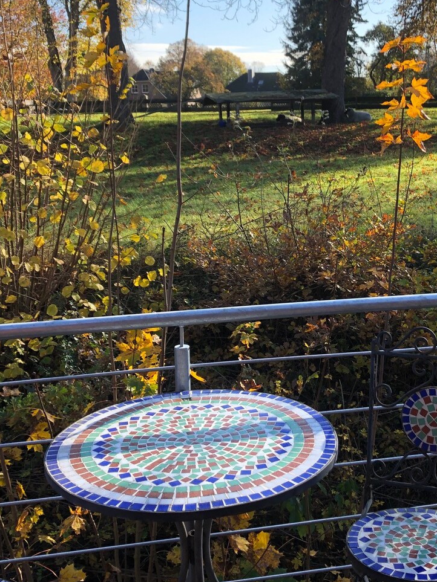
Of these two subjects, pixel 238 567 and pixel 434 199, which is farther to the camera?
pixel 434 199

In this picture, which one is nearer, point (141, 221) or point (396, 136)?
point (396, 136)

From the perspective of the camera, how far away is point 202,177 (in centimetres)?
1063

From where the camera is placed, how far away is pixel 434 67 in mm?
20375

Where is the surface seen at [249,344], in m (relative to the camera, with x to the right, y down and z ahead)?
(0.20, 0.34, 4.79)

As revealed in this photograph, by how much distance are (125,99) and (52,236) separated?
1015 mm

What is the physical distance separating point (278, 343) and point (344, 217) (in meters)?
1.26

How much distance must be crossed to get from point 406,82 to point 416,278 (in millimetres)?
2065

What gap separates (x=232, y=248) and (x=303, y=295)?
0.78 metres

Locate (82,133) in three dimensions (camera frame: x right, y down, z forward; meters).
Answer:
(-0.75, -0.87, 4.14)

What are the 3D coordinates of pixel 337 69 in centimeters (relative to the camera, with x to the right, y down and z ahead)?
(283, -529, 1742)

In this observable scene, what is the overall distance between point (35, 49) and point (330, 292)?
8.33ft

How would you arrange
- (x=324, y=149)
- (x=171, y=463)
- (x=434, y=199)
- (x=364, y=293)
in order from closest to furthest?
(x=171, y=463), (x=364, y=293), (x=434, y=199), (x=324, y=149)

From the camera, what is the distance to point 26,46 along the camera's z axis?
14.7 feet

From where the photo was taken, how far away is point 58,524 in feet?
12.9

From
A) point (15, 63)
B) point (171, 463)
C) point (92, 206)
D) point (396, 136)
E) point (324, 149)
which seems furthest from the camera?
point (324, 149)

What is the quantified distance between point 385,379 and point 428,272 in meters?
1.00

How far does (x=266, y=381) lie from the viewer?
4756 mm

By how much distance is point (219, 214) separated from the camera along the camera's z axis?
692cm

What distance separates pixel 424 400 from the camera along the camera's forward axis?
7.96 feet

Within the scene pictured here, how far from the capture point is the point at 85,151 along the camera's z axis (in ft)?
16.8

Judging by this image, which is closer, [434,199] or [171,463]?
[171,463]

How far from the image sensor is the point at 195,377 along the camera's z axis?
3059mm
